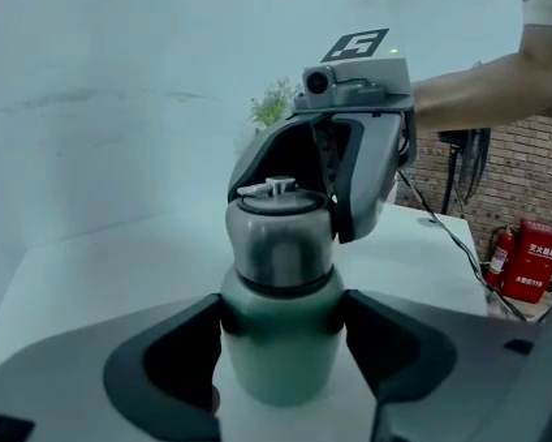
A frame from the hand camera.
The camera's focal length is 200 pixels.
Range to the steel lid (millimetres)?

83

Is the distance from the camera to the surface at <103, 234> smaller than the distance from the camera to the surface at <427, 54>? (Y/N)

Y

